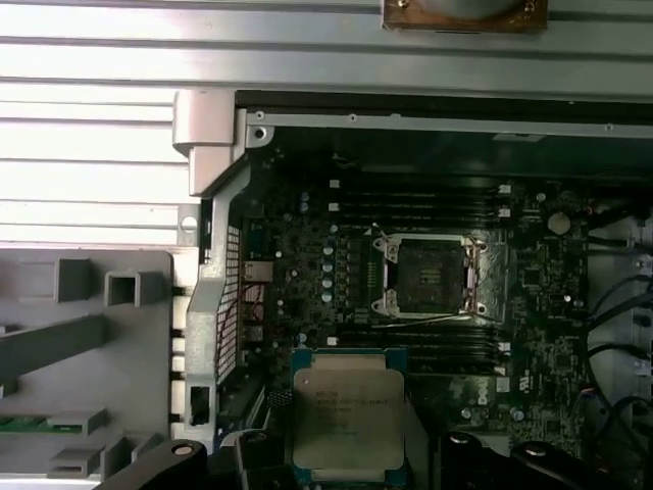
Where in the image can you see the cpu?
(347, 419)
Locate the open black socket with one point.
(429, 277)
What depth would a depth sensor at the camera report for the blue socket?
This photo doesn't show any blue socket.
